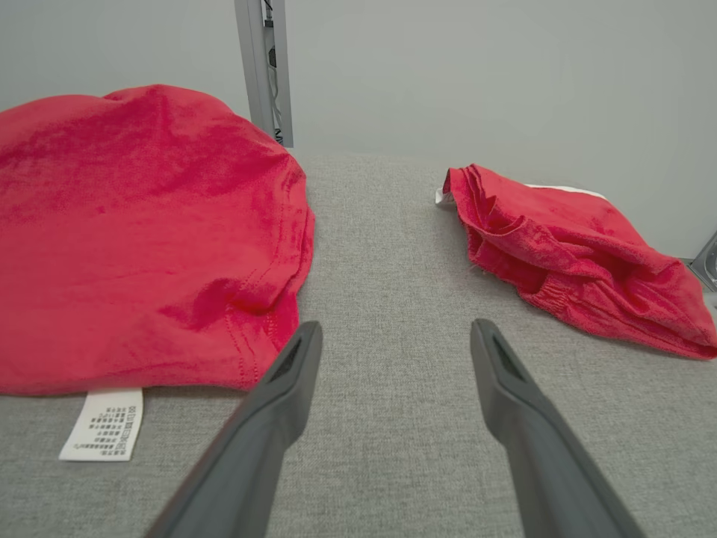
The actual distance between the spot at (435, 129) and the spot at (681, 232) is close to 624 millimeters.
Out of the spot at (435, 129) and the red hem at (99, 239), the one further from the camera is the spot at (435, 129).
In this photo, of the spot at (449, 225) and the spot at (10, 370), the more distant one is the spot at (449, 225).
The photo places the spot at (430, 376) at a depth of 169 millimeters.
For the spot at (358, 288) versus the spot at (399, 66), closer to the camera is the spot at (358, 288).
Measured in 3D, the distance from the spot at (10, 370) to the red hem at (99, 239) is 90 millimeters.
